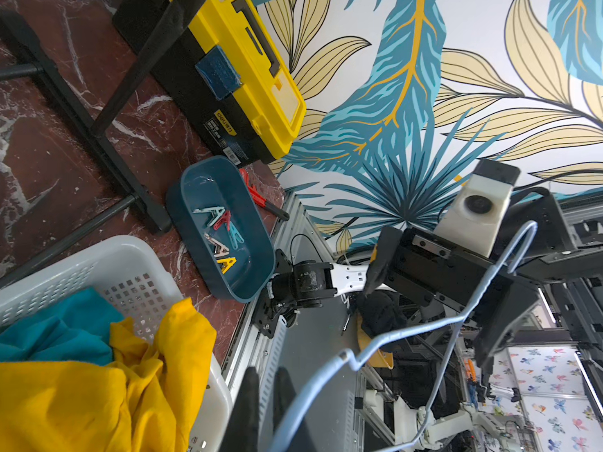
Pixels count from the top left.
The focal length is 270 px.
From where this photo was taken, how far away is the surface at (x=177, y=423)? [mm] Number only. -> 209
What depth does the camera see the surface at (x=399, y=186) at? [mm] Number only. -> 777
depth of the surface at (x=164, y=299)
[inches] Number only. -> 12.1
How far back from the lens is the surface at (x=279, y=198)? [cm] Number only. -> 78.0
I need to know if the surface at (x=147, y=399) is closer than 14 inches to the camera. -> yes
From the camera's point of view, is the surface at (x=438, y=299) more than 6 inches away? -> yes
